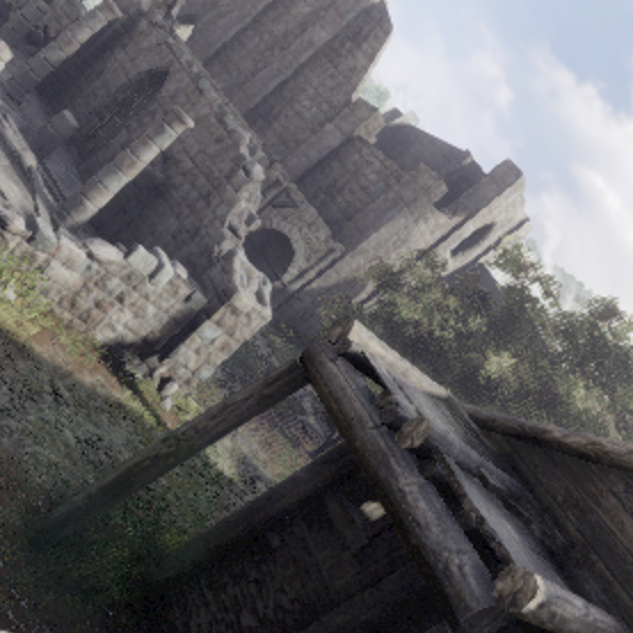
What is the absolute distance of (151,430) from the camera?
1581 centimetres

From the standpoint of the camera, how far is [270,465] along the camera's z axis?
20469 mm

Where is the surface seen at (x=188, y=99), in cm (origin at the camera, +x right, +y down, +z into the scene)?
(-367, -619, 2321)

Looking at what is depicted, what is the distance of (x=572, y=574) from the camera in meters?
8.05

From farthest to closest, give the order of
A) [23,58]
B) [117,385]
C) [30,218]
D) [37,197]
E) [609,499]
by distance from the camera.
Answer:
1. [23,58]
2. [37,197]
3. [117,385]
4. [30,218]
5. [609,499]

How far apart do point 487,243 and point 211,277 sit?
26.6 m

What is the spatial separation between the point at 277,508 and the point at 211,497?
207 inches

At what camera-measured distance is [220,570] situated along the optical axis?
35.9 feet

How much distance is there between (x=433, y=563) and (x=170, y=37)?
74.4ft

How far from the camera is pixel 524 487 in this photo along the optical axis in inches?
364

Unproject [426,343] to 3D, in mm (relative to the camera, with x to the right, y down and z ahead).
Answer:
(3620, 1003, 23709)

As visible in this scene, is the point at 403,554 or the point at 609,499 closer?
the point at 609,499

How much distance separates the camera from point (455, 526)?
277 inches

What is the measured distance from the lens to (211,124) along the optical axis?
21962mm

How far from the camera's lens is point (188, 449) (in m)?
9.91

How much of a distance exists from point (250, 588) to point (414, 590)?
2824 mm

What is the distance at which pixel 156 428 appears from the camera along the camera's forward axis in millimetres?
15958

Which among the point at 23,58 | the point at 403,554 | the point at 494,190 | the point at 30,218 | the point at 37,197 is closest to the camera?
the point at 403,554

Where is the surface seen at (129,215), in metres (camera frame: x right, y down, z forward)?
(-5.06, -2.58, 21.18)

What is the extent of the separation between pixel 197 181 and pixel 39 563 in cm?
1293

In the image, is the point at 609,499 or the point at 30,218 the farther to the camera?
the point at 30,218

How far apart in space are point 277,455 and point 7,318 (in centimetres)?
943

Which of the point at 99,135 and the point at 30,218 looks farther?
the point at 99,135
